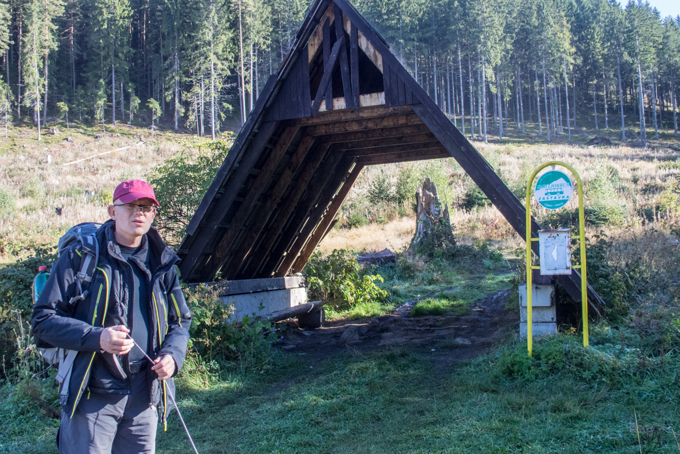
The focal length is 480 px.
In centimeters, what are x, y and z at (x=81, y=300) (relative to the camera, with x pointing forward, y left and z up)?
(245, 131, -37)

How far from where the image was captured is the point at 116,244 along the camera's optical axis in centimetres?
258

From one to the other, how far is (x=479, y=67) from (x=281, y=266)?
45948 millimetres

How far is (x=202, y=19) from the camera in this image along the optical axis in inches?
1720

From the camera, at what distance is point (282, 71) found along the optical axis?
6.86 metres

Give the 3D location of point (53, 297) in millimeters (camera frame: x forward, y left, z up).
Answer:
(2348, 1390, -344)

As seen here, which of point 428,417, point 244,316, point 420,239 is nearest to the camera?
point 428,417

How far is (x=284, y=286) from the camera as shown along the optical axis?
9.63m

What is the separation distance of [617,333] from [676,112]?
232 feet

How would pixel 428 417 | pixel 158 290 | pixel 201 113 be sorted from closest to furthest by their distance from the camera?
pixel 158 290
pixel 428 417
pixel 201 113

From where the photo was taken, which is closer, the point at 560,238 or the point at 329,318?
the point at 560,238

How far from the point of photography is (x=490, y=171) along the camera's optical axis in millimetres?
5793

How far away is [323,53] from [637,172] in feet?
97.2

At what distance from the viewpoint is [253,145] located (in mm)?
7023

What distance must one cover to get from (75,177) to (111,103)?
21.8 m

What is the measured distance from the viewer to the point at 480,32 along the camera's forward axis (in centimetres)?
4891

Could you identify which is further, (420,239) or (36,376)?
(420,239)

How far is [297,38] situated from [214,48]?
40.7m

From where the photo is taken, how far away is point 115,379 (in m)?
2.44

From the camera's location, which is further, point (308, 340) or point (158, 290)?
point (308, 340)

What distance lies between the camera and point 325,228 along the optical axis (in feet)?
32.2

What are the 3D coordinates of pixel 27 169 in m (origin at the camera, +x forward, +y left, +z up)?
(32.88, 21.22, 3.92)

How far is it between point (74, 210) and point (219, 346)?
19.3 m
